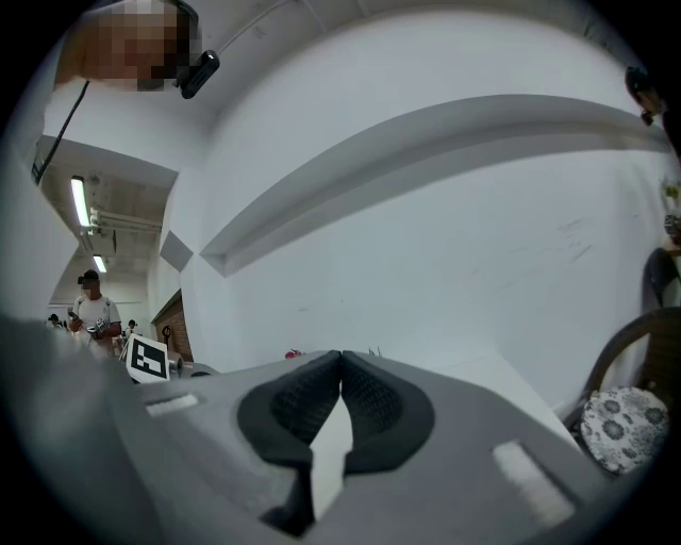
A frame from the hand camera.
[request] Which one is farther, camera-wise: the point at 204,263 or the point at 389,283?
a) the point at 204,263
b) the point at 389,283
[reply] a
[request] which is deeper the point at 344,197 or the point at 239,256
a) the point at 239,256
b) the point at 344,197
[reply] a
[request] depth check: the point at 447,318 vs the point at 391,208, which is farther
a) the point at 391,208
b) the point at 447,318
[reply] a
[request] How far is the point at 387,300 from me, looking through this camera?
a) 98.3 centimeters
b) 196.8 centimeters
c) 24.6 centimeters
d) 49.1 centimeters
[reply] d
